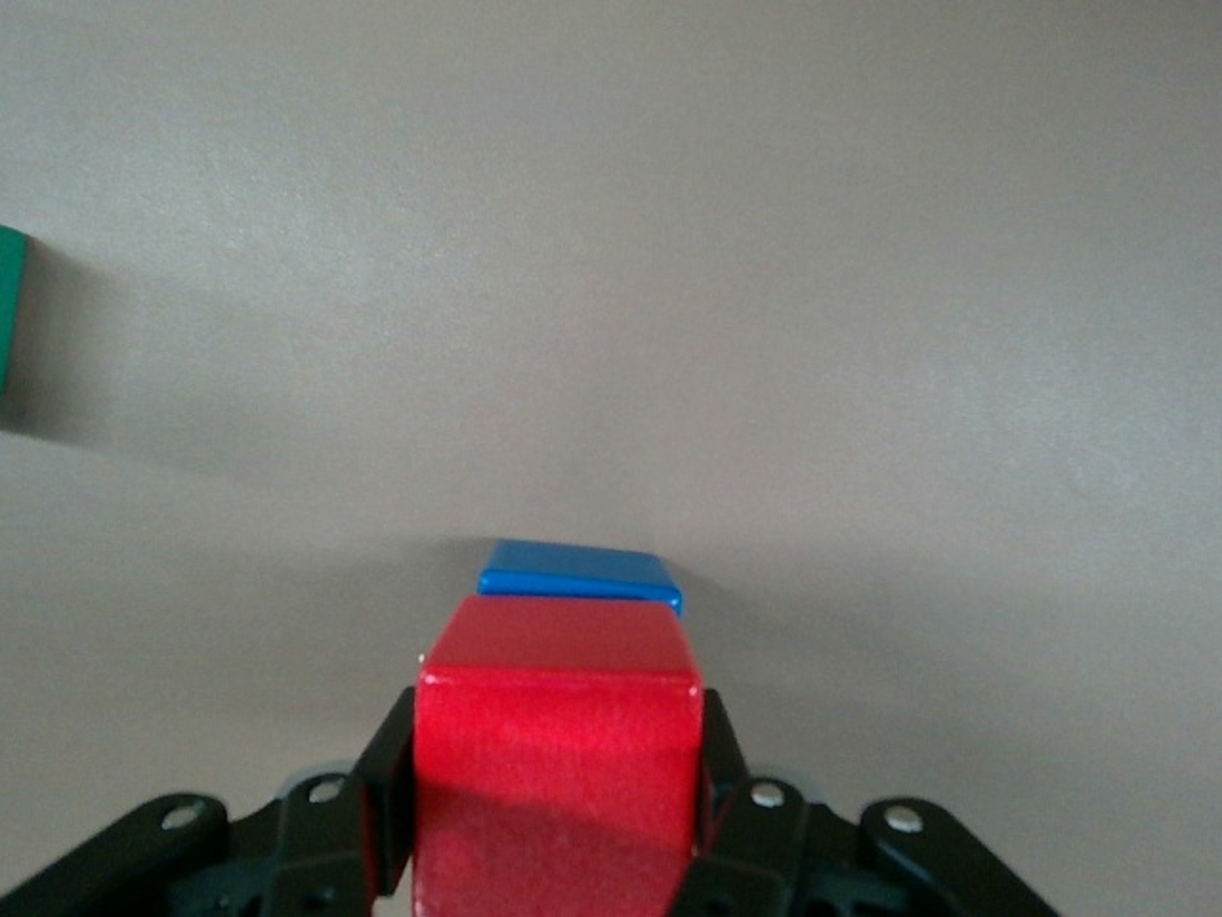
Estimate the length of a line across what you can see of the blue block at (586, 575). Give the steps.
Physical size ≈ 4.8 cm
Endpoints: (486, 565), (676, 585)
Apparent size = √((676 - 486)² + (585 - 565)²) = 191 px
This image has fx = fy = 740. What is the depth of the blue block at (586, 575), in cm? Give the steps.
Depth = focal length × physical size / apparent size = 740 × 4.8 / 191 = 18.6 cm
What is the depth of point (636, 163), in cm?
21.9
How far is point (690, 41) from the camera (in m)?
0.217
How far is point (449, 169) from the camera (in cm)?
21.6
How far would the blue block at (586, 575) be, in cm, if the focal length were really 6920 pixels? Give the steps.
Depth = focal length × physical size / apparent size = 6920 × 4.8 / 191 = 173.9 cm
